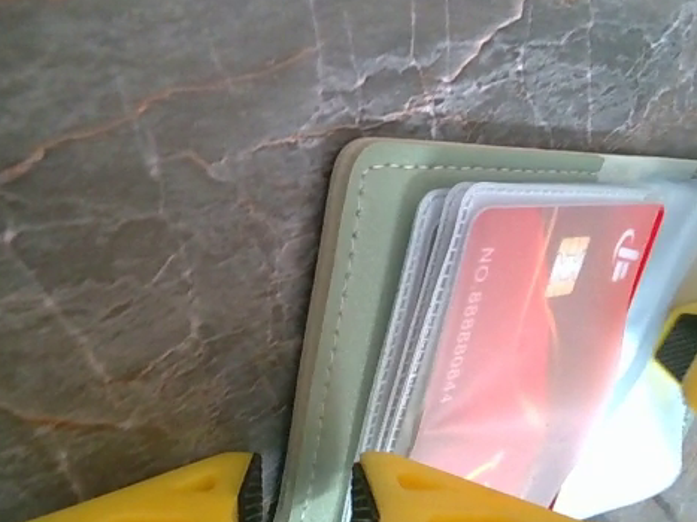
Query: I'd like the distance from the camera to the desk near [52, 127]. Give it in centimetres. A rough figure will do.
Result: 6 centimetres
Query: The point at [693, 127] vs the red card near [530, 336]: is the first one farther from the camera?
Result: Yep
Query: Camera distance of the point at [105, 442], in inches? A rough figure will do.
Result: 3 inches
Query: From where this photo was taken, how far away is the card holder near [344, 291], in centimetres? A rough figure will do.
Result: 8 centimetres
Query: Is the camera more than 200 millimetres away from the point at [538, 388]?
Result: Nope
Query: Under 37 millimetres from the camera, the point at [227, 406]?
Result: Nope
